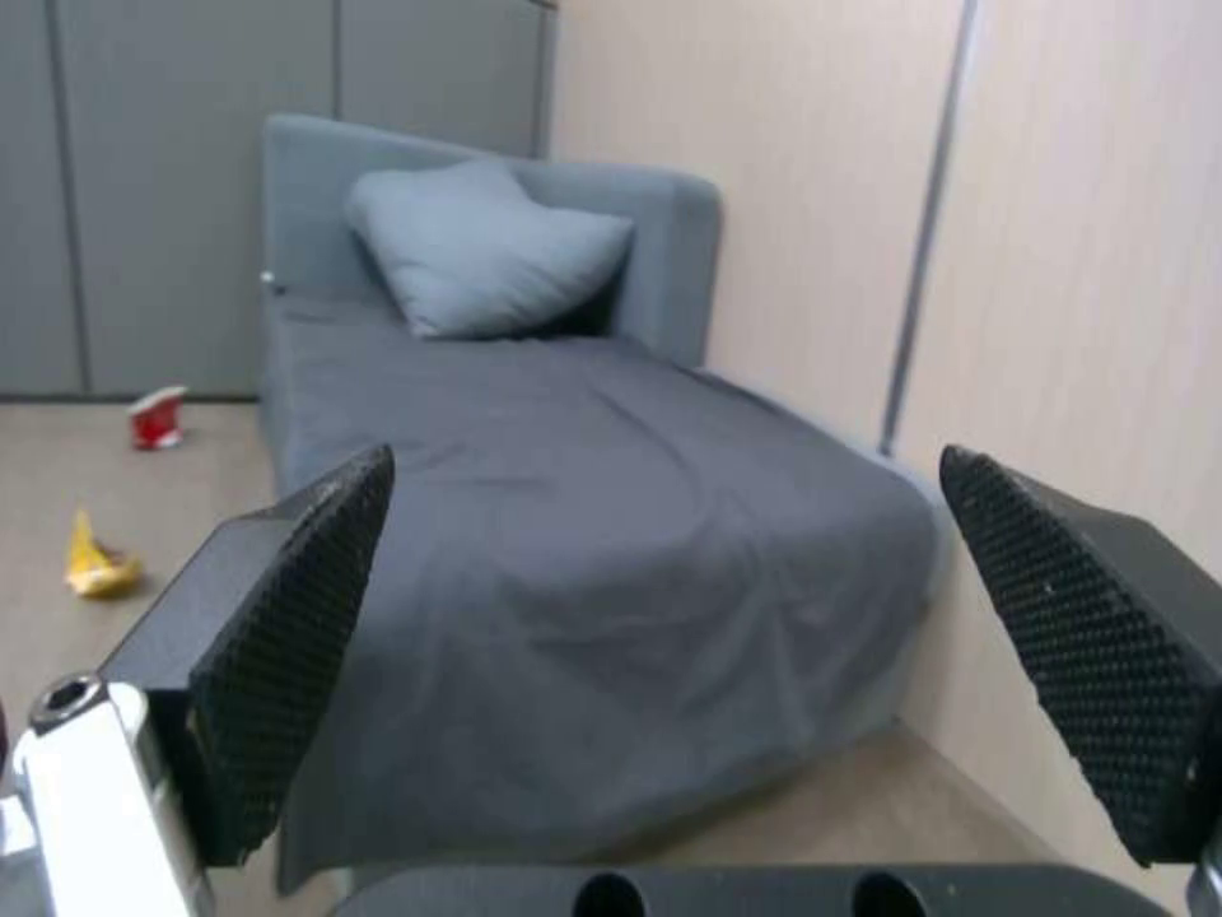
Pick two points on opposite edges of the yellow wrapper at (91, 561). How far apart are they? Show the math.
Actual size ~ 11.2 cm
Endpoints: (70, 543), (124, 591)
Size in the image = sqrt((124 - 70)**2 + (591 - 543)**2) = 72 px
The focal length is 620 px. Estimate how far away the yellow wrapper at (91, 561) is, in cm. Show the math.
Distance from the camera = focal length * actual size / size in the image = 620 * 11.2 / 72 = 96.4 cm
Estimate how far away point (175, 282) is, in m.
1.555
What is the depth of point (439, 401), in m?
0.790
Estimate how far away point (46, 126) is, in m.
1.376
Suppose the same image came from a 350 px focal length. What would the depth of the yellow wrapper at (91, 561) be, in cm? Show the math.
Distance from the camera = focal length * actual size / size in the image = 350 * 11.2 / 72 = 54.4 cm
